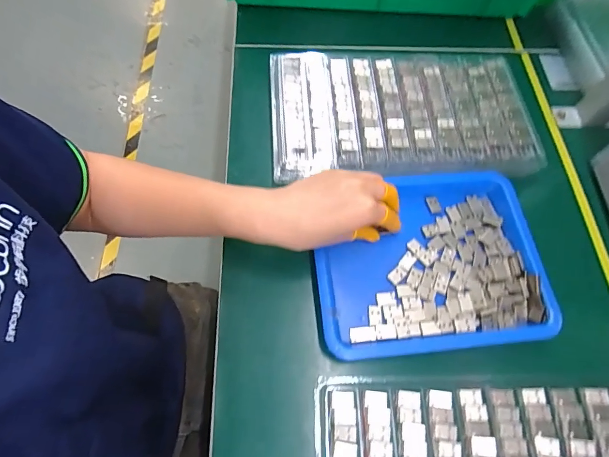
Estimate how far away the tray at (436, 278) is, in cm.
36.3
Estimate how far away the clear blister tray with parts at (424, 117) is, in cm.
43.6
